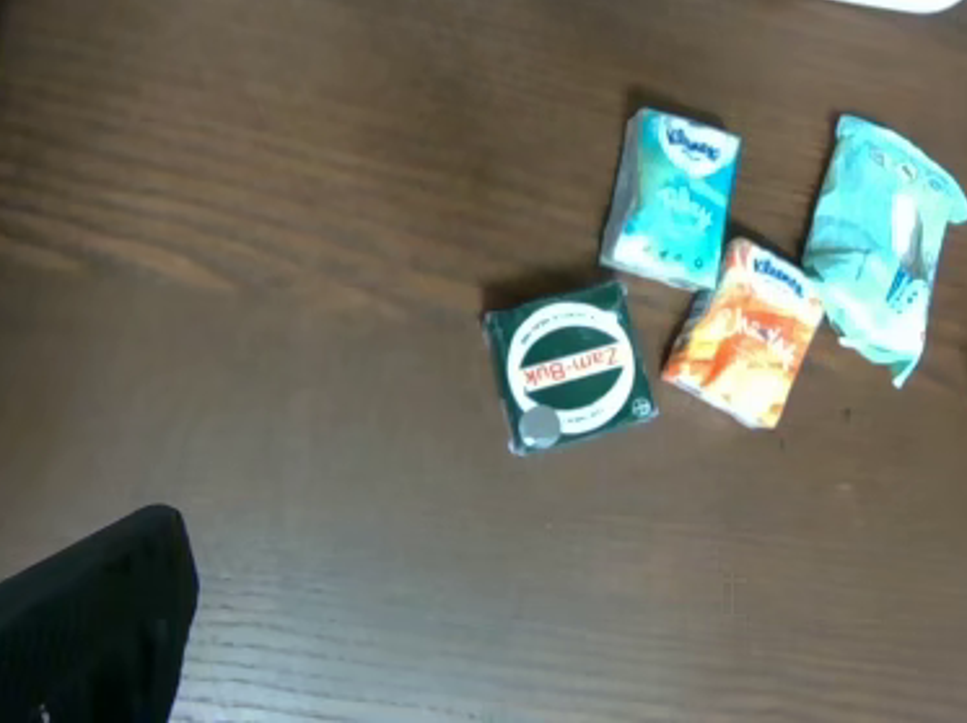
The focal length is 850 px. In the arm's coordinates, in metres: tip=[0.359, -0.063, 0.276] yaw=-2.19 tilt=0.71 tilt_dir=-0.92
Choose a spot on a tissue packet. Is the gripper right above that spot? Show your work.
Tissue packet: pixel (887, 206)
Going straight down, the gripper lands at: (429, 474)
Offset right in the image ≈ 0.206 m
Offset up in the image ≈ 0.125 m
Image right, in the arm's axes = (cos(yaw), sin(yaw)) = (cos(-2.19), sin(-2.19)) = (-0.580, -0.814)
Image up, in the arm's axes = (-sin(yaw), cos(yaw)) = (0.814, -0.580)
Move = offset right × image right + offset up × image up = 0.206 × (-0.580, -0.814) + 0.125 × (0.814, -0.580) = (-0.018, -0.240) m
New position = tip + move = (0.359, -0.063) + (-0.018, -0.240) = (0.341, -0.303) m
Length of the move = √((-0.018)² + (-0.240)²) = 0.241 m
Lined up (within 0.02 m)? 0.241 ≥ 0.02, so no
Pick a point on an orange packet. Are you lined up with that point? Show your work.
Orange packet: pixel (750, 330)
Going straight down, the gripper lands at: (429, 474)
Offset right in the image ≈ 0.135 m
Offset up in the image ≈ 0.063 m
Image right, in the arm's axes = (cos(yaw), sin(yaw)) = (cos(-2.19), sin(-2.19)) = (-0.580, -0.814)
Image up, in the arm's axes = (-sin(yaw), cos(yaw)) = (0.814, -0.580)
Move = offset right × image right + offset up × image up = 0.135 × (-0.580, -0.814) + 0.063 × (0.814, -0.580) = (-0.027, -0.146) m
New position = tip + move = (0.359, -0.063) + (-0.027, -0.146) = (0.332, -0.209) m
Length of the move = √((-0.027)² + (-0.146)²) = 0.148 m
Lined up (within 0.02 m)? 0.148 ≥ 0.02, so no
